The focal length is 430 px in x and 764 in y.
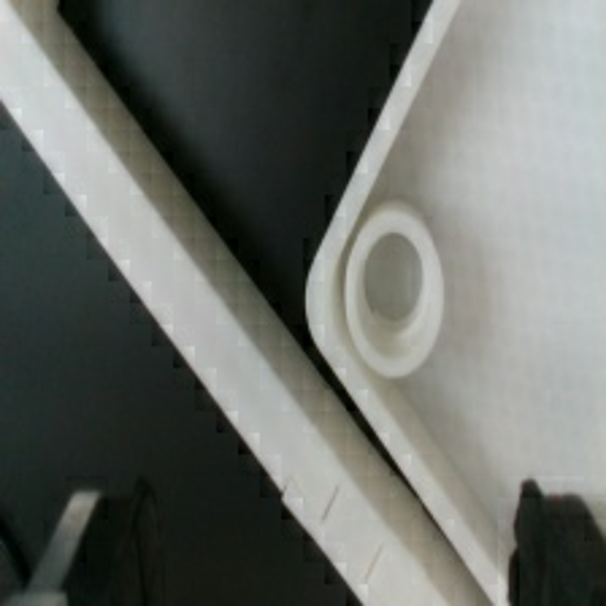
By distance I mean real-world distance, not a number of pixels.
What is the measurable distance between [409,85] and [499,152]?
0.045 meters

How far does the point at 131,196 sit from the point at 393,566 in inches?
4.98

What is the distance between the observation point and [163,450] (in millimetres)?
208

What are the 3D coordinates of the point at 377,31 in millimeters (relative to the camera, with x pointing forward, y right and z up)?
(166, 27, 58)

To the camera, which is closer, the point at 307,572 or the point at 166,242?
the point at 166,242

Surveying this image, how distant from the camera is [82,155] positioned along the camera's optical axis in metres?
0.164

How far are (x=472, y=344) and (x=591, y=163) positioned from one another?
5.5 cm

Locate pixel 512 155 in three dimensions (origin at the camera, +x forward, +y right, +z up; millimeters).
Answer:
(159, 76, 30)

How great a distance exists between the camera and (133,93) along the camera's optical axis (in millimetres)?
189

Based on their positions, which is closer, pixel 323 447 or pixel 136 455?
pixel 323 447

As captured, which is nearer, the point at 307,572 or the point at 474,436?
the point at 474,436

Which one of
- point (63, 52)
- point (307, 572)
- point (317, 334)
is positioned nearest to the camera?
point (317, 334)

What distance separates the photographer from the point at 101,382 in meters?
0.210

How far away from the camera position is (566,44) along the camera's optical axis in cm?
15.1

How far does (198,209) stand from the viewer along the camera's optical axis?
18.8cm

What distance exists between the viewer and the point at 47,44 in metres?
0.167

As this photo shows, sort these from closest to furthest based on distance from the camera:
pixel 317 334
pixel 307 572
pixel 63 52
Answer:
pixel 317 334, pixel 63 52, pixel 307 572

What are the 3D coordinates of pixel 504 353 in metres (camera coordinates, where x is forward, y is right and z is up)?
(0.168, 0.077, -0.012)

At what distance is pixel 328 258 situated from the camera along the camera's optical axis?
0.150 m

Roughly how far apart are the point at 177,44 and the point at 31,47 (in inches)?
2.13

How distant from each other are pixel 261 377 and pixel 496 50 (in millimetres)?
110

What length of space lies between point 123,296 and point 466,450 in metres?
0.159

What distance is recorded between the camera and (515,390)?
168mm
